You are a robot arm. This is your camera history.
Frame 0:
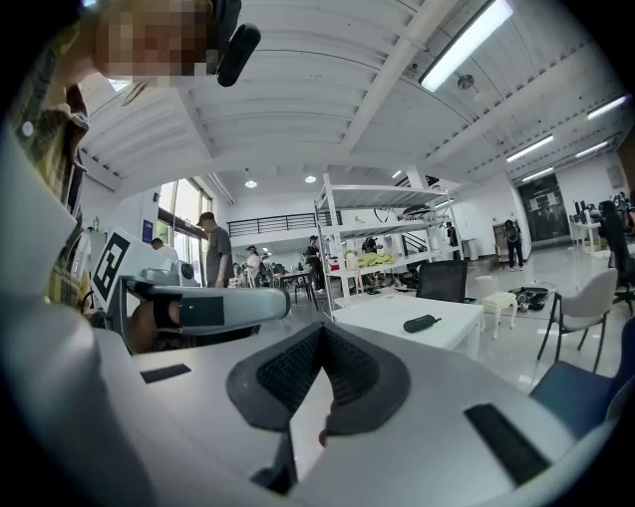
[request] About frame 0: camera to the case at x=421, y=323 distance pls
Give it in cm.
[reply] Roughly 57 cm.
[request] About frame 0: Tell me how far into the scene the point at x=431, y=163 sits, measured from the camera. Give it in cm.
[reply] Roughly 231 cm.
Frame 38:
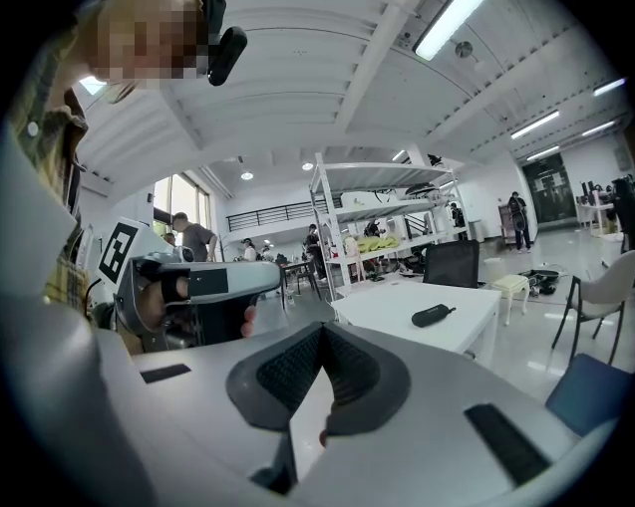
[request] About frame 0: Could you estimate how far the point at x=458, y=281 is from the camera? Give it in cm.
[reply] Roughly 89 cm.
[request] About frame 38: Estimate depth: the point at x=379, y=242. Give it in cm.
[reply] Roughly 134 cm.
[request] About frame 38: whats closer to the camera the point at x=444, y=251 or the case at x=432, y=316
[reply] The case at x=432, y=316.
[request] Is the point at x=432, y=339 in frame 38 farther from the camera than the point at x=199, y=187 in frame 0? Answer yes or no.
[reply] No.
